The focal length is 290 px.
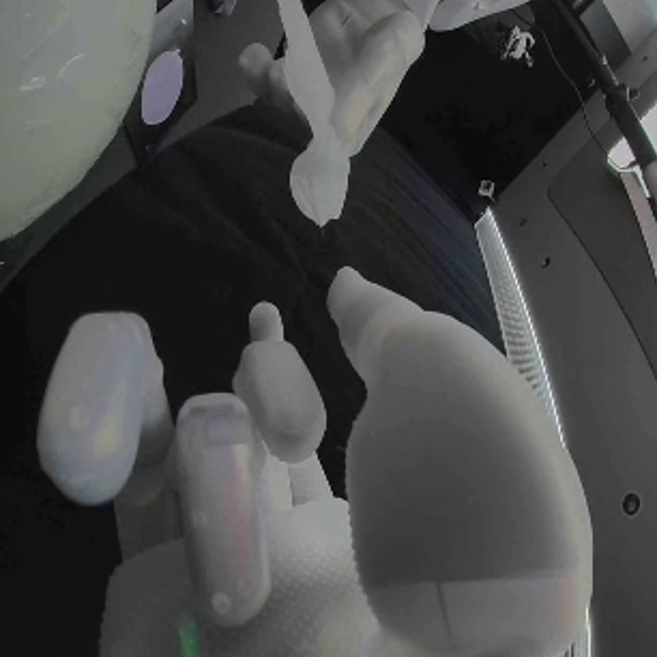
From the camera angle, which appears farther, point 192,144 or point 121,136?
point 192,144

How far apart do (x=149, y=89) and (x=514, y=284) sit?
217.2 cm

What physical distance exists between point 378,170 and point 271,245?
1.122m

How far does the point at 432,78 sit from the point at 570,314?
1837 millimetres

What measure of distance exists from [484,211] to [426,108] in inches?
37.78

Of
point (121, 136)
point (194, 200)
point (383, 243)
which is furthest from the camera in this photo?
point (383, 243)

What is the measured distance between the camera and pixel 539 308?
4.990 ft

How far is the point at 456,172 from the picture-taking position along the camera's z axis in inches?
93.66

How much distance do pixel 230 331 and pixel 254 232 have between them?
0.318 metres

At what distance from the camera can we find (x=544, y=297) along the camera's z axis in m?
1.514

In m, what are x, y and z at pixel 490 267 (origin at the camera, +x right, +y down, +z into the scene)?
(1.308, -0.426, 2.112)

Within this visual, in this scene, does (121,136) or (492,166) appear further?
(492,166)

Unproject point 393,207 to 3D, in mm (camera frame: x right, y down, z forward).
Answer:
(368, -562, 1582)

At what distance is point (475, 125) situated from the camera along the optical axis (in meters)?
2.128

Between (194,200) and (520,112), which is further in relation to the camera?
(520,112)

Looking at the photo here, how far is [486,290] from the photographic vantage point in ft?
6.314

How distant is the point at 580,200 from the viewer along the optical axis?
146.6cm

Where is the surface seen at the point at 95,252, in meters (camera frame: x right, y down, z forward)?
(-0.558, -0.161, 0.561)

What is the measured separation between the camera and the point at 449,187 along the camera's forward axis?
8.077 feet

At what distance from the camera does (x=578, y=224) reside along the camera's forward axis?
1426 millimetres

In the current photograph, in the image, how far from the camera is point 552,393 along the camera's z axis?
122.4 centimetres

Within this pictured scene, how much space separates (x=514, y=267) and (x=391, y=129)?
1.391 metres

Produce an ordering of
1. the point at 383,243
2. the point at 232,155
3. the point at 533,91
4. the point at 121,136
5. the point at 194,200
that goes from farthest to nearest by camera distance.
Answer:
1. the point at 533,91
2. the point at 383,243
3. the point at 232,155
4. the point at 194,200
5. the point at 121,136
